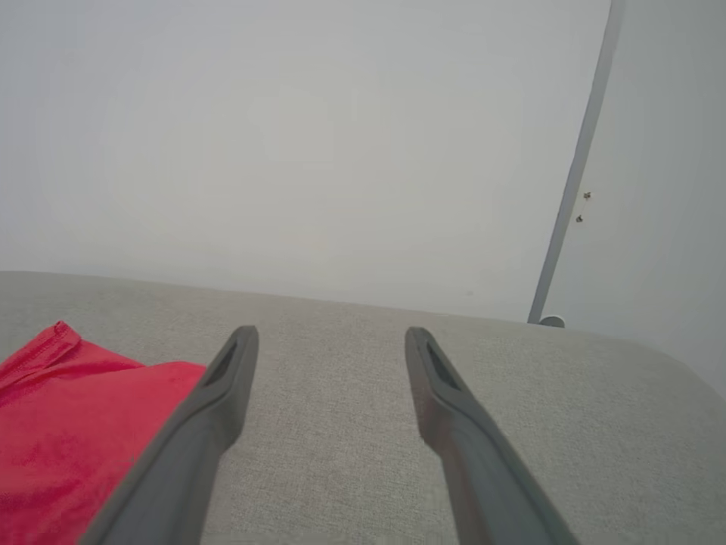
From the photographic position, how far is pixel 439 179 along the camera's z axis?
583 millimetres

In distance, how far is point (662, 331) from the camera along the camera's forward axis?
0.675m

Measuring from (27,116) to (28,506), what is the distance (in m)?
0.736

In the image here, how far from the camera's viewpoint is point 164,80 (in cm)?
57.4

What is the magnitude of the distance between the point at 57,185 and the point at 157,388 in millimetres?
659

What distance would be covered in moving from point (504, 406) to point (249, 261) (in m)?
0.506

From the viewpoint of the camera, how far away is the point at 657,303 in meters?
0.659

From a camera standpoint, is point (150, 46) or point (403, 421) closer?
point (403, 421)

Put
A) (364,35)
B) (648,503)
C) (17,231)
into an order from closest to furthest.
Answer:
(648,503) < (364,35) < (17,231)

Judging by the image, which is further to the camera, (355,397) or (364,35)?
(364,35)

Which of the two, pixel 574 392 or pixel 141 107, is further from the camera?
pixel 141 107

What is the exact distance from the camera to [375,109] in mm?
558

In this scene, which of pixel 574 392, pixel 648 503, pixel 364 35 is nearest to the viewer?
pixel 648 503

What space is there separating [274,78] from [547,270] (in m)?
0.519

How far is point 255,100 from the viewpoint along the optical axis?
1.874ft

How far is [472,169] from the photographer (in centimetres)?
57.2

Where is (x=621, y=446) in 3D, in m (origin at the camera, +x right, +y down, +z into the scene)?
(0.195, 0.132, 0.285)

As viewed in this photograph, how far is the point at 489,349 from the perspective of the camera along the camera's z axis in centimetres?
39.7

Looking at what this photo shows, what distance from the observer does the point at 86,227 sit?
0.696 meters

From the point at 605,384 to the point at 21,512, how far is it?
1.492 ft

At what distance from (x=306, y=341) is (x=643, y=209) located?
562 millimetres

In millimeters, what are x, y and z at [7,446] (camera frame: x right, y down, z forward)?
(-221, 108, 198)

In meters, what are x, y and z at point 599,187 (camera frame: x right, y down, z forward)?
(0.357, -0.128, 0.607)
